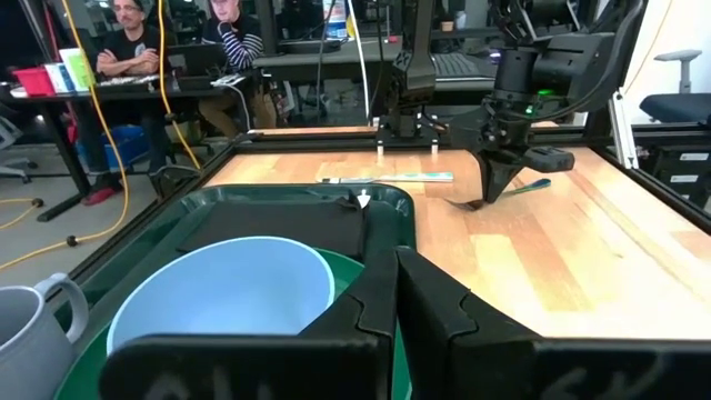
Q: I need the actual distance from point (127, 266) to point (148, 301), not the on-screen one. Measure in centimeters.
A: About 19.1 centimeters.
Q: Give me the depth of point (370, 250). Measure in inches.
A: About 17.3 inches.
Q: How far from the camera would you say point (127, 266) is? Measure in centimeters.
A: About 42.3 centimeters.
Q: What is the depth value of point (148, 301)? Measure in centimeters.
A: About 27.0 centimeters.
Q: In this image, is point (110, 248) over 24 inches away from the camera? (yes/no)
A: No.
